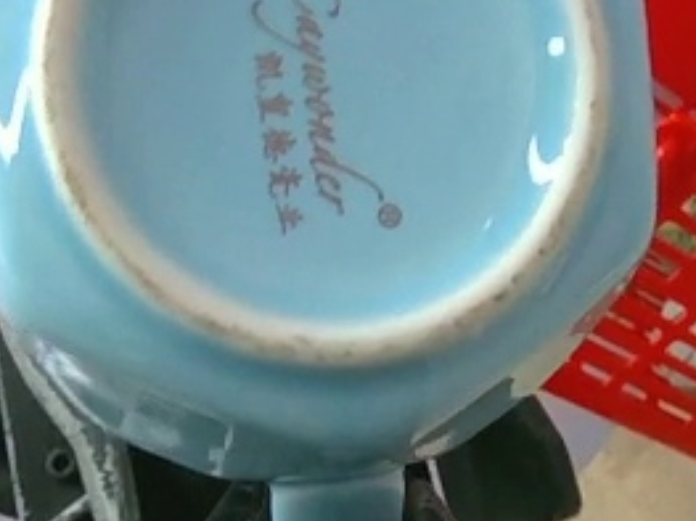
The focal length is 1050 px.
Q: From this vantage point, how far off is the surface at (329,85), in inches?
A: About 3.3 in.
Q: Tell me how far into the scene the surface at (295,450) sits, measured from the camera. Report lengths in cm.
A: 8.8 cm or so.
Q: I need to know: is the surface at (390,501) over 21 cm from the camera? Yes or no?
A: No.
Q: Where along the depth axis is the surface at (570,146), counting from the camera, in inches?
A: Its depth is about 3.4 in.
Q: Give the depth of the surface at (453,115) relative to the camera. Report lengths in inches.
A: Looks like 3.4 in.
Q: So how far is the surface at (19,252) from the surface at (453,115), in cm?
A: Roughly 3.6 cm.
